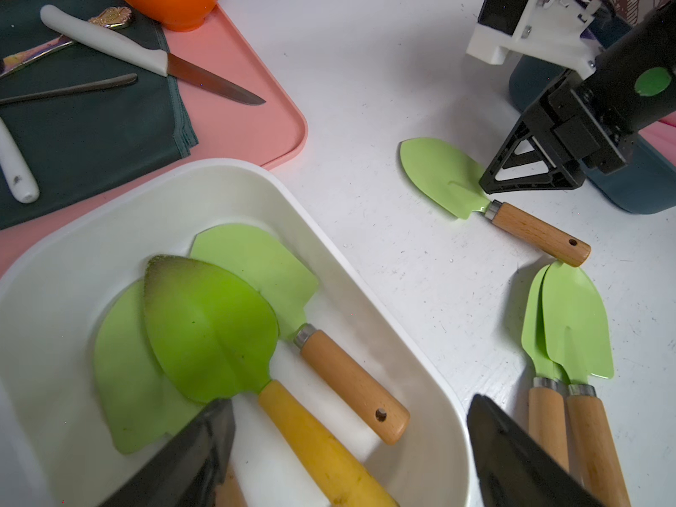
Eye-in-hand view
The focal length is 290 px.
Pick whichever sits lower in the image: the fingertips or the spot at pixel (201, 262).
the fingertips
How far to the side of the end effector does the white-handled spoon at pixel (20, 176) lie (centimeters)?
24.3 cm to the left
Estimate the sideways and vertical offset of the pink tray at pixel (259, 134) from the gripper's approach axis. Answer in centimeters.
8.8 cm to the left and 5.5 cm up
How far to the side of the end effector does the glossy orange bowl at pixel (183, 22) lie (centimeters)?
17.1 cm to the left
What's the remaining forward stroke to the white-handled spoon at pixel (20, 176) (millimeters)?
145 mm
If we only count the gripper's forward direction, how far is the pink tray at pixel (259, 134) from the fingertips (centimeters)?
22.9 cm
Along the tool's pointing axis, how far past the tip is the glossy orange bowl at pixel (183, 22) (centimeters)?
29.4 cm
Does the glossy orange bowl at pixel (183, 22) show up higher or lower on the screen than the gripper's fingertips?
higher
